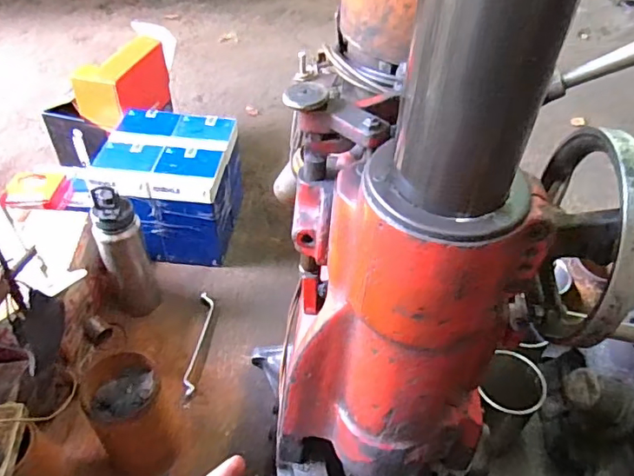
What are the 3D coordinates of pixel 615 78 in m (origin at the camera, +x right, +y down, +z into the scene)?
(0.924, -0.494, 1.648)

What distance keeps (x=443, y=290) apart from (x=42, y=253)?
796 millimetres

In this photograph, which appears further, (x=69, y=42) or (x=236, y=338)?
(x=69, y=42)

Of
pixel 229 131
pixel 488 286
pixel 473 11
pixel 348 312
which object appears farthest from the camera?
pixel 229 131

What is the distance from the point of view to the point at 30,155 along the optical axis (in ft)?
4.467

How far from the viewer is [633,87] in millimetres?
1667

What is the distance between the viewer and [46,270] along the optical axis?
857 mm

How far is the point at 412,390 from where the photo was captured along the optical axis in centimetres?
36.6

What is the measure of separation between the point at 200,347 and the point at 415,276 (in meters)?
0.768

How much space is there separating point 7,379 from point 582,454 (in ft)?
2.869

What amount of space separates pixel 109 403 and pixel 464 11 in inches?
27.79

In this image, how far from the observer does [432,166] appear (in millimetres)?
256

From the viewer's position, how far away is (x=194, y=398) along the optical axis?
901 millimetres

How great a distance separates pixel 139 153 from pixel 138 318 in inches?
12.61

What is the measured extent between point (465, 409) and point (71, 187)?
91.6cm

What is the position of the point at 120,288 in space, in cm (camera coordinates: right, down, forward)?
(-35.4, 9.1, 95.8)

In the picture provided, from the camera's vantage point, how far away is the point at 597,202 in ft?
4.318

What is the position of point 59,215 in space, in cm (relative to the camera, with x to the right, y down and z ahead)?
(-47.8, -4.1, 98.7)

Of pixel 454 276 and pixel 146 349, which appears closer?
pixel 454 276

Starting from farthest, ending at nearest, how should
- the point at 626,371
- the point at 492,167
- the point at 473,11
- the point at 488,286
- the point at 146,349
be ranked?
the point at 146,349 > the point at 626,371 > the point at 488,286 > the point at 492,167 > the point at 473,11

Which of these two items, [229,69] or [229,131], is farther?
[229,69]

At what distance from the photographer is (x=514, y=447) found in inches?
33.63

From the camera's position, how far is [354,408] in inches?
16.18
